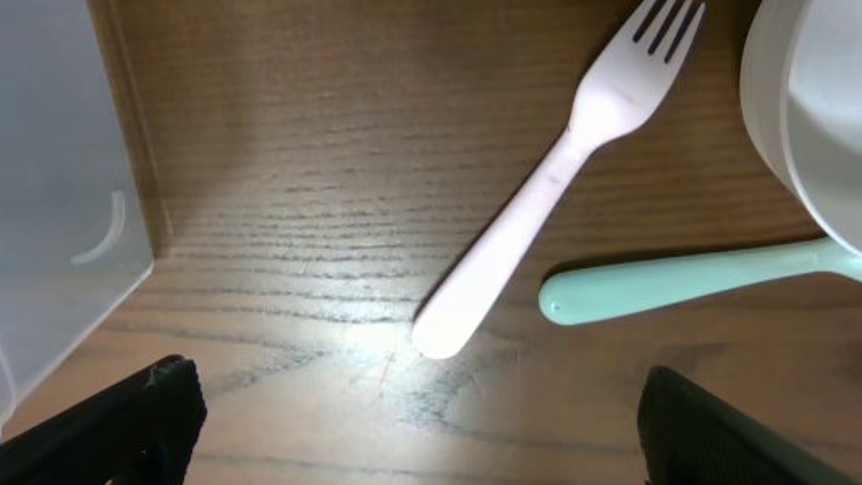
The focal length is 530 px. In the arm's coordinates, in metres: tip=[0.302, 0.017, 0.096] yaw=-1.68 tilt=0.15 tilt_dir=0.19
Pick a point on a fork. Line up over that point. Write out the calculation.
Fork: pixel (628, 80)
Spot straight below the gripper: (426, 222)
Error right in the image ≈ 0.064 m
Error up in the image ≈ 0.054 m
Image right, in the arm's axes = (cos(yaw), sin(yaw)) = (cos(-1.68), sin(-1.68)) = (-0.109, -0.994)
Image up, in the arm's axes = (-sin(yaw), cos(yaw)) = (0.994, -0.109)
Move = error right * image right + error up * image up = 0.064 * (-0.109, -0.994) + 0.054 * (0.994, -0.109) = (0.047, -0.070) m
Target = tip + move = (0.302, 0.017) + (0.047, -0.070) = (0.349, -0.053) m
Length of the move = sqrt(0.047^2 + (-0.070)^2) = 0.084 m
Lined up before the move (within 0.02 m)? 0.084 >= 0.02, so no
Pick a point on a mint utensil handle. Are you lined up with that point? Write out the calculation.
Mint utensil handle: pixel (605, 293)
Spot straight below the gripper: (426, 222)
Error right in the image ≈ 0.069 m
Error up in the image ≈ -0.026 m
Image right, in the arm's axes = (cos(yaw), sin(yaw)) = (cos(-1.68), sin(-1.68)) = (-0.109, -0.994)
Image up, in the arm's axes = (-sin(yaw), cos(yaw)) = (0.994, -0.109)
Move = error right * image right + error up * image up = 0.069 * (-0.109, -0.994) + (-0.026) * (0.994, -0.109) = (-0.033, -0.066) m
Target = tip + move = (0.302, 0.017) + (-0.033, -0.066) = (0.269, -0.049) m
Length of the move = sqrt((-0.033)^2 + (-0.066)^2) = 0.074 m
Lined up (within 0.02 m)? 0.074 >= 0.02, so no
